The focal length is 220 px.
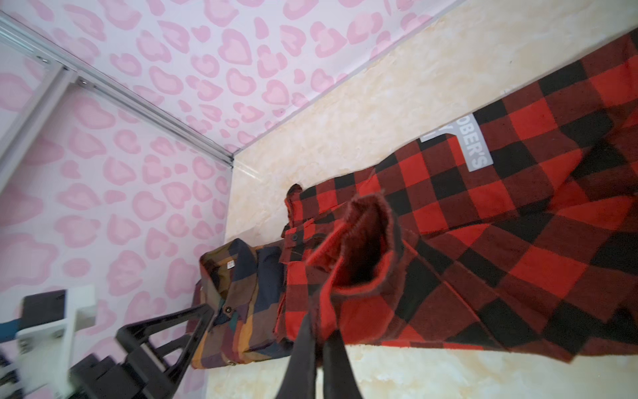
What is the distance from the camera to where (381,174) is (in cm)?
34.8

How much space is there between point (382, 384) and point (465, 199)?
0.248m

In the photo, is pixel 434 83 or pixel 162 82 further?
pixel 162 82

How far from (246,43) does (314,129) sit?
0.222m

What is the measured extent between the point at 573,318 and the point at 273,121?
66.8 cm

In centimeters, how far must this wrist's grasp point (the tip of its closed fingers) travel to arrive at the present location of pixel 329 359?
2.7

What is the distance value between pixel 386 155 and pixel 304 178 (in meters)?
0.187

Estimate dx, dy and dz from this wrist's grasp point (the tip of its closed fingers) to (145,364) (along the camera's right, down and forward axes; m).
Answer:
(-0.131, 0.067, 0.077)

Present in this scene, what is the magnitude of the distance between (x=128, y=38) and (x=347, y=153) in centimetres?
50.6

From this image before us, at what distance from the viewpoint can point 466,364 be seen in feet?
0.815

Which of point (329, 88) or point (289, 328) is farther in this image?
point (329, 88)

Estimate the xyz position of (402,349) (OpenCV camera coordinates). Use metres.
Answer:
(0.110, 0.180, 0.289)

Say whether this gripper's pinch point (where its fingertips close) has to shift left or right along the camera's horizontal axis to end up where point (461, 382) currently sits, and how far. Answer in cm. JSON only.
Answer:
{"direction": "right", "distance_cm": 16.0}

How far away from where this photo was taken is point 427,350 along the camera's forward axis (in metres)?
0.272

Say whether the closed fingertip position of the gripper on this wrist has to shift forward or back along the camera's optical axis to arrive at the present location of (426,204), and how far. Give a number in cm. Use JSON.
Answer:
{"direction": "forward", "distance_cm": 22.4}

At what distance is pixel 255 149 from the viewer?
2.180 feet

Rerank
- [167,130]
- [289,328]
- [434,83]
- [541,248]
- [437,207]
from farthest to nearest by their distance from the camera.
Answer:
[167,130]
[434,83]
[289,328]
[437,207]
[541,248]

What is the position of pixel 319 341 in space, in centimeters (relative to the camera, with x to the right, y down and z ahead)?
(0.1, 4.5, 7.7)

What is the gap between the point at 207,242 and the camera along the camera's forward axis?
651mm

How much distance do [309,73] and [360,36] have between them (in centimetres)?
13.4

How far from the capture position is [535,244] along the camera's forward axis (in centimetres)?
21.5

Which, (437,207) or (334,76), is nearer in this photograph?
(437,207)

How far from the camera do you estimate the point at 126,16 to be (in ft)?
1.420

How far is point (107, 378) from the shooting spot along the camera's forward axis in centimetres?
16.3

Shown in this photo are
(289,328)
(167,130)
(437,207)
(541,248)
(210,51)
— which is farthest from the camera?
(167,130)

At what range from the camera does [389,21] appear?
46.1 centimetres

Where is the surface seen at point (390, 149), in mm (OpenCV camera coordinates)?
(130, -85, 395)
